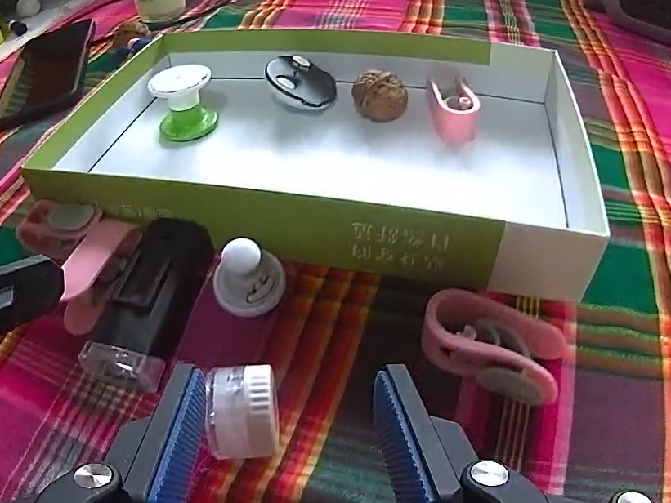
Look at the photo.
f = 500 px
**Which would the camera see as farther away: the brown wrinkled walnut at [377, 94] or the white ball knob at [240, 255]? Tell me briefly.**
It's the brown wrinkled walnut.

**Looking at the picture, what's the actual width of the brown wrinkled walnut at [377, 94]? [centimetres] Tell me briefly.**
Looks like 2.8 centimeters.

**what's the real distance the white ball knob at [240, 255] to the brown wrinkled walnut at [377, 94]
[centimetres] Tell me briefly.**
Estimated: 12.6 centimeters.

